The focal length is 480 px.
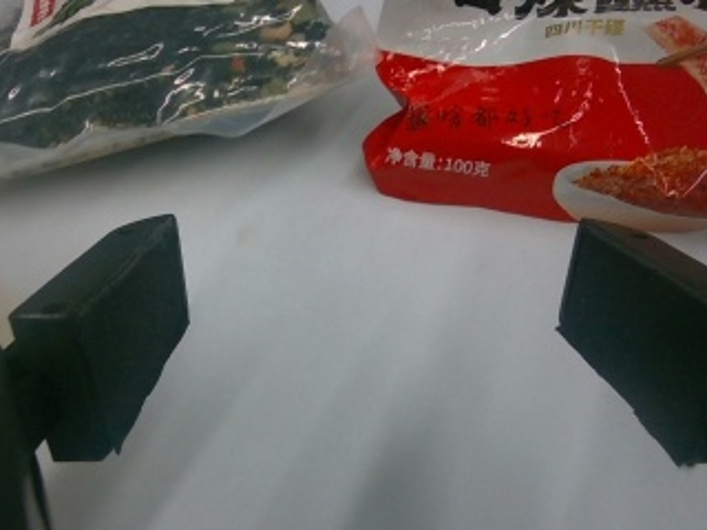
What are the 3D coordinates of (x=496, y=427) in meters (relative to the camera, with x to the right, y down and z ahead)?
(0.042, 0.048, 0.142)

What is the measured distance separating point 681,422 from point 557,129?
4.89 inches

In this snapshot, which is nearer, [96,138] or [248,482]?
[248,482]

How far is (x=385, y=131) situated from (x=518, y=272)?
73 mm

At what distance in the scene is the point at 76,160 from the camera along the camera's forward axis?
187 millimetres

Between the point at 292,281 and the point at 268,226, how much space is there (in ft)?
0.089

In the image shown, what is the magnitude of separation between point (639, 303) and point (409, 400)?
0.264ft

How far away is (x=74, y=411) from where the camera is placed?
0.069 metres

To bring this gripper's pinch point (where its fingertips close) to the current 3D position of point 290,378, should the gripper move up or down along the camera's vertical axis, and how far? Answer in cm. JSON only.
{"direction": "down", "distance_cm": 4.0}

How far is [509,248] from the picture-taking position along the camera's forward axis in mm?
179

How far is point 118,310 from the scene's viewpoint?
0.075m

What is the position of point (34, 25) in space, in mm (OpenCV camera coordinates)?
(-140, -105, 205)

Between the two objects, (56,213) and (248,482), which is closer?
(248,482)

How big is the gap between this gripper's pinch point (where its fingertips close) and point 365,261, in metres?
0.067

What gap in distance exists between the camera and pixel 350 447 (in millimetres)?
138

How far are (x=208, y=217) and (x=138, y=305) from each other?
109 mm

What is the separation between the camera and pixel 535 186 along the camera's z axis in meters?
0.178

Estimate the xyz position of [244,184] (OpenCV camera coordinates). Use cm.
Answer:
(-4.5, -3.3, 19.5)

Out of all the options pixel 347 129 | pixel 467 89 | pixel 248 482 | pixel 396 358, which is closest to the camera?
pixel 248 482

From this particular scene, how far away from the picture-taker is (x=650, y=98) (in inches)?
6.58

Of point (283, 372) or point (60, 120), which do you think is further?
point (60, 120)

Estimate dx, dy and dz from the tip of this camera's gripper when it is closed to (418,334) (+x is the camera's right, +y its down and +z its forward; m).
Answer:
(0.019, 0.027, 0.051)

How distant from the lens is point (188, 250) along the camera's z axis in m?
0.176

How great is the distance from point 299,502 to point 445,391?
5.3cm

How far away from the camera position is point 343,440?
13.9cm

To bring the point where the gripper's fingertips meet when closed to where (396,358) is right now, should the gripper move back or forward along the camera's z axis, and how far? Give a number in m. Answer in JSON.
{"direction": "forward", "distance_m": 0.046}

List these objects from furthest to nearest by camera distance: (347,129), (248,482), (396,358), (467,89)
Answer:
(347,129)
(467,89)
(396,358)
(248,482)
